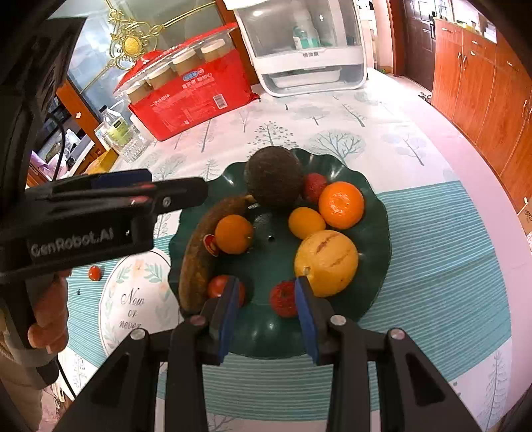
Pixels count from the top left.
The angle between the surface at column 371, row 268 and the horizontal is 20 degrees.
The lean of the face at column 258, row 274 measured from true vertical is 89 degrees.
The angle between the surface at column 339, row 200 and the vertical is 72 degrees.
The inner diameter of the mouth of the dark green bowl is 21.9 cm.
